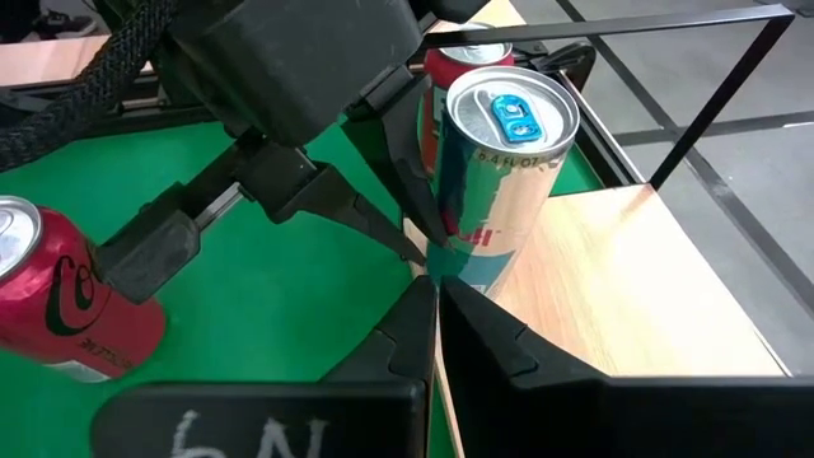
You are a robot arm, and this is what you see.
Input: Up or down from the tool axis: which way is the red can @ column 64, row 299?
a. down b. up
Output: a
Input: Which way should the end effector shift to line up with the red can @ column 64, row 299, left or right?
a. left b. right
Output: a
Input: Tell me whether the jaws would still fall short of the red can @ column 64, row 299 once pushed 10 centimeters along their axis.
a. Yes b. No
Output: b
